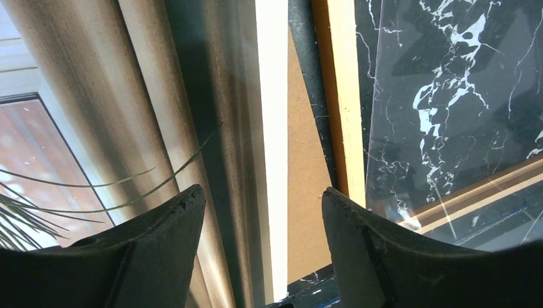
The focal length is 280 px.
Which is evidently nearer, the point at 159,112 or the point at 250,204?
the point at 159,112

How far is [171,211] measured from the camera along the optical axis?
10.2cm

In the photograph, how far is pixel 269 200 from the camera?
22.9cm

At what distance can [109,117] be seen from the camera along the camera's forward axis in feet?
0.505

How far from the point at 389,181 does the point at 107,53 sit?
25.1 centimetres

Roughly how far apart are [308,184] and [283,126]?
0.211ft

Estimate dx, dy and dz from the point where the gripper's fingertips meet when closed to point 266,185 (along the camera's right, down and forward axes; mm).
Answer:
(2, 5, 69)

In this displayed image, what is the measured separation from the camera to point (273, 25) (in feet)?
0.493

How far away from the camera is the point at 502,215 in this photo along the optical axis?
392mm

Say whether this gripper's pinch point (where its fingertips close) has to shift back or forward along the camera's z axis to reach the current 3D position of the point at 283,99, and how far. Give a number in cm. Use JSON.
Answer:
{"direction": "forward", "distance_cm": 2.9}

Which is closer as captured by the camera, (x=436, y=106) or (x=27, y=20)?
(x=27, y=20)

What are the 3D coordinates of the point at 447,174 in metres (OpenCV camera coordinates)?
(0.192, 0.018, 0.291)

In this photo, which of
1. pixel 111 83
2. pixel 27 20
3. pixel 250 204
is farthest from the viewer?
pixel 250 204

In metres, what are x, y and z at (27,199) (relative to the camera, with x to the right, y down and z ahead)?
(-0.147, 0.026, 0.168)

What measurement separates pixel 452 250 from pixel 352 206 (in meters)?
0.046

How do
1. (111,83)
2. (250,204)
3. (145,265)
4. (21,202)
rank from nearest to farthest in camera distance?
(145,265) < (111,83) < (21,202) < (250,204)

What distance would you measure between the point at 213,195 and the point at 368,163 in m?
0.137

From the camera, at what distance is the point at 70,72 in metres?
0.136

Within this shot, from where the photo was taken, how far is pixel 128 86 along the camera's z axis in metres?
0.147

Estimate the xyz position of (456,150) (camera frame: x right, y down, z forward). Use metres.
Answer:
(0.187, -0.006, 0.271)

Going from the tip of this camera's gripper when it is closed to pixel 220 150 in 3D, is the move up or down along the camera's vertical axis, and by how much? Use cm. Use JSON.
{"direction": "up", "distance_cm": 2.2}

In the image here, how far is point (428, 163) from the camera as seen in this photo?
27.0 centimetres

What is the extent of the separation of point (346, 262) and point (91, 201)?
16.6cm

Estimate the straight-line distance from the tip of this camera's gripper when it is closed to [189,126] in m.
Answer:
0.062

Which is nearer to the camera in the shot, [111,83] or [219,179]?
[111,83]

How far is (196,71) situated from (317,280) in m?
0.297

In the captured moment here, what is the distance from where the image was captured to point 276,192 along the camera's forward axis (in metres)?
0.226
